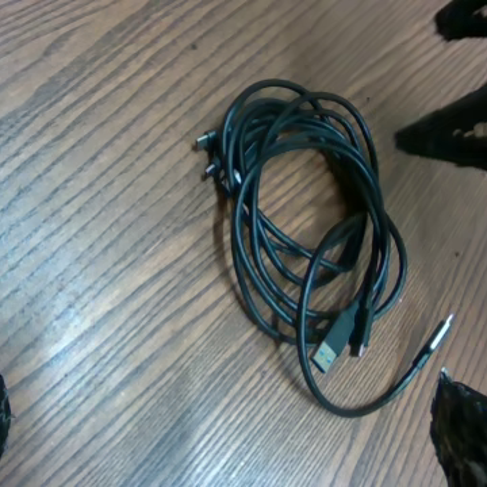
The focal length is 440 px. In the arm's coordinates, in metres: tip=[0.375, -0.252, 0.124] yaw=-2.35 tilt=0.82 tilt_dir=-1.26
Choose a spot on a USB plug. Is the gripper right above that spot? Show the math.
USB plug: pixel (329, 355)
Spot straight below the gripper: (101, 373)
Offset right in the image ≈ 0.127 m
Offset up in the image ≈ 0.009 m
Image right, in the arm's axes = (cos(yaw), sin(yaw)) = (cos(-2.35), sin(-2.35)) = (-0.703, -0.711)
Image up, in the arm's axes = (-sin(yaw), cos(yaw)) = (0.711, -0.703)
Move = offset right * image right + offset up * image up = 0.127 * (-0.703, -0.711) + 0.009 * (0.711, -0.703) = (-0.083, -0.097) m
Target = tip + move = (0.375, -0.252) + (-0.083, -0.097) = (0.292, -0.349) m
Distance to move = sqrt((-0.083)^2 + (-0.097)^2) = 0.128 m
Lined up (within 0.02 m)? 0.128 >= 0.02, so no
